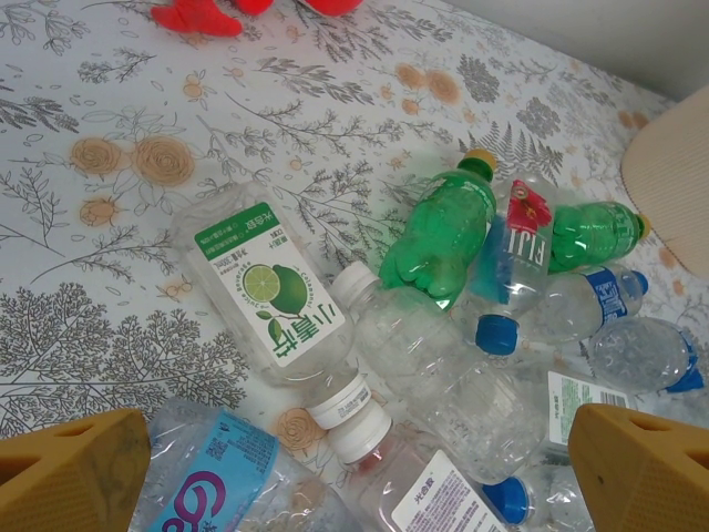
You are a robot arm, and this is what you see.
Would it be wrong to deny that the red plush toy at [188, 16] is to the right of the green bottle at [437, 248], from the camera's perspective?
No
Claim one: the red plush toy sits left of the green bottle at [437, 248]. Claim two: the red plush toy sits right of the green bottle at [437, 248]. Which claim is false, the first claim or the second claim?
The second claim
